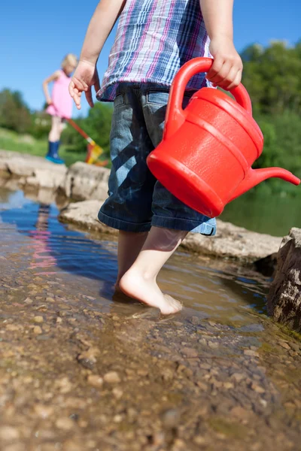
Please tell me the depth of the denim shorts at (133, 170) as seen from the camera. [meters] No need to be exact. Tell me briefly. I'd say 1.4 metres.
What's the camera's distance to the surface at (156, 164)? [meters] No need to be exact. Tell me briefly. Approximately 1.2 metres.
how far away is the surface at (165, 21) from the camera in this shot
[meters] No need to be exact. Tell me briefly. 1.4 metres or so.
